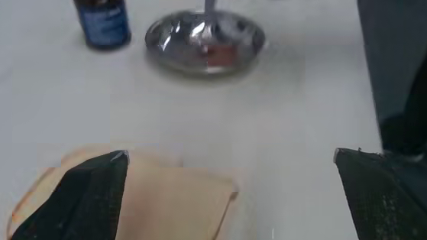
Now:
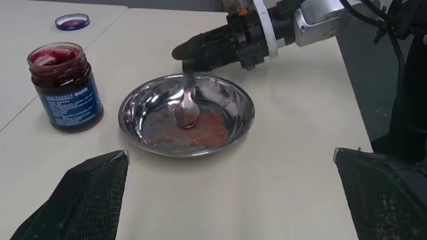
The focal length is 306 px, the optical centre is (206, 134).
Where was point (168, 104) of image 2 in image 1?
[189, 36]
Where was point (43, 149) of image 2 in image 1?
[78, 61]
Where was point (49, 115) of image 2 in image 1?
[85, 33]
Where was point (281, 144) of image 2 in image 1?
[286, 73]
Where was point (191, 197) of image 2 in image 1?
[201, 104]
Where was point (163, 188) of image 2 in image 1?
[179, 96]
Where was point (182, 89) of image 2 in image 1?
[203, 23]
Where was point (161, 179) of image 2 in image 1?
[177, 89]
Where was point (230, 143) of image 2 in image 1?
[240, 64]
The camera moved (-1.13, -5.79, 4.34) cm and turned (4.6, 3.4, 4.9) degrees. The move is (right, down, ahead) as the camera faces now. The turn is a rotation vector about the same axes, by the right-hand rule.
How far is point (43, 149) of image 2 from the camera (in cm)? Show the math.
Same point in image 1: (78, 61)
Lens distortion: small
Without the rotation = (78, 61) rotated by (-4.6, -3.4, -4.9) degrees = (53, 97)
Parallax in y = 97 - 149 = -52 px
Pixels from centre = 97 - 134 = -37 px
Depth = (focal length · move down - pixels from centre · move ahead) / parallax = (306 · (-5.79) - (-37) · 4.34) / (-52) = (-1771.74 - (-160.58)) / (-52) = -1611.16 / (-52) = 31.0 cm
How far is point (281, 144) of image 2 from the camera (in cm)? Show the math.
Same point in image 1: (286, 73)
Lens distortion: small
Without the rotation = (286, 73) rotated by (-4.6, -3.4, -4.9) degrees = (262, 93)
Parallax in y = 93 - 144 = -51 px
Pixels from centre = 93 - 134 = -41 px
Depth = (focal length · move down - pixels from centre · move ahead) / parallax = (306 · (-5.79) - (-41) · 4.34) / (-51) = (-1771.74 - (-177.94)) / (-51) = -1593.8 / (-51) = 31.3 cm
